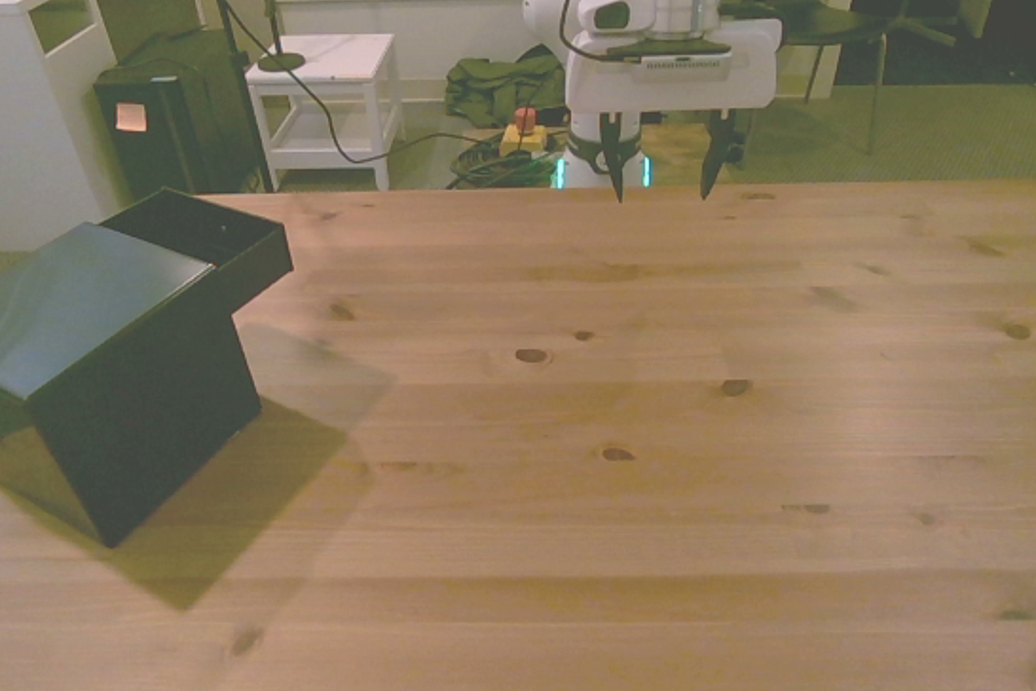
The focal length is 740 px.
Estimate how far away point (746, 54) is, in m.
0.685
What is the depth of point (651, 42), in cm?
68.0
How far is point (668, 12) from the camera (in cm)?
64.5
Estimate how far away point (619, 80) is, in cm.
69.9
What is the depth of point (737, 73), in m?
0.691
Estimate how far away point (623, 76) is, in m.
0.697
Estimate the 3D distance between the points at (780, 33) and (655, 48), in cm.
12.0
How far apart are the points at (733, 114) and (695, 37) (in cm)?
9.1
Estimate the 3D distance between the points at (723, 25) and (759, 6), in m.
0.035
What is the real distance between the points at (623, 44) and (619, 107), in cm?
6.2
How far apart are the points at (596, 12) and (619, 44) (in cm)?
3.6
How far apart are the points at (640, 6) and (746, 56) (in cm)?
11.6
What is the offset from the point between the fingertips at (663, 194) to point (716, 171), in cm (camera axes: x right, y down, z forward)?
4.7, -2.1, -2.5
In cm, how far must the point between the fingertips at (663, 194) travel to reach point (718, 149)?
7.2
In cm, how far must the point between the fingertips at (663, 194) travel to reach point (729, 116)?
10.3
